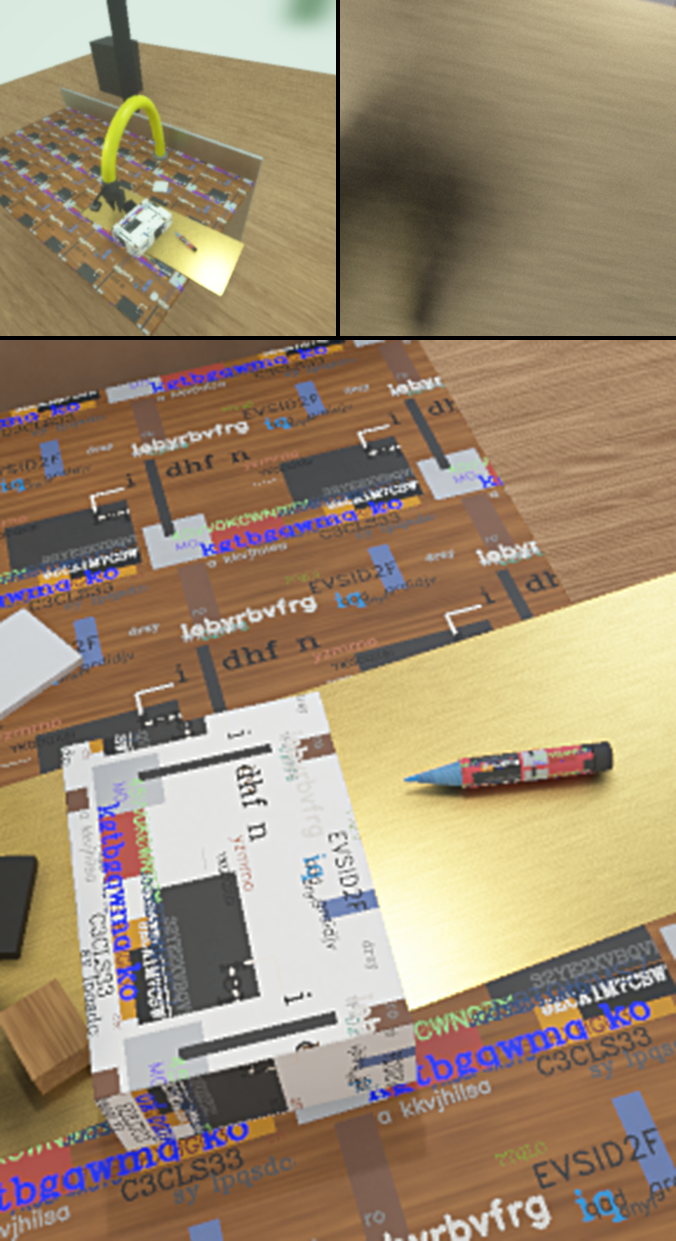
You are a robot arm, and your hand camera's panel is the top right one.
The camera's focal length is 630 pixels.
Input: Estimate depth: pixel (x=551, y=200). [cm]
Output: ~14.8 cm
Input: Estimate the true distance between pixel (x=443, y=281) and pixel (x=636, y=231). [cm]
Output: ~4.7 cm
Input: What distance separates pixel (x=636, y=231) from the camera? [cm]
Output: ~15.4 cm
